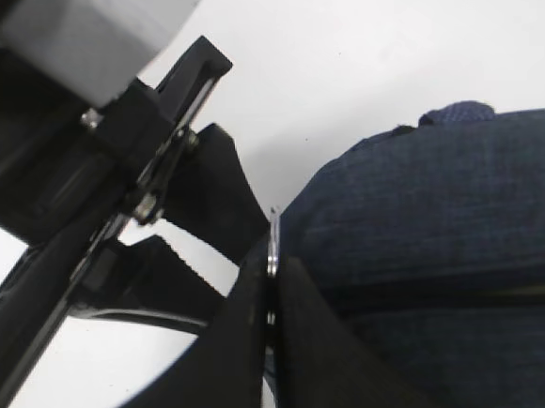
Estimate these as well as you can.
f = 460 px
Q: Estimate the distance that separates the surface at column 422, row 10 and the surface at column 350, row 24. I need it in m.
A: Approximately 0.074 m.
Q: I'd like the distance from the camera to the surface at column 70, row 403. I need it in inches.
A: Maybe 10.8 in.
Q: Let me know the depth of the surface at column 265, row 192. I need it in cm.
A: 33.9 cm or so.
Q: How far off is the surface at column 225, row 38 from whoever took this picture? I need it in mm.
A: The camera is 414 mm from the surface at column 225, row 38.
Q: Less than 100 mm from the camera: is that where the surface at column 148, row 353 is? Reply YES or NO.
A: NO.
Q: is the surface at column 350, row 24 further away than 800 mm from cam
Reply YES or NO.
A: NO.
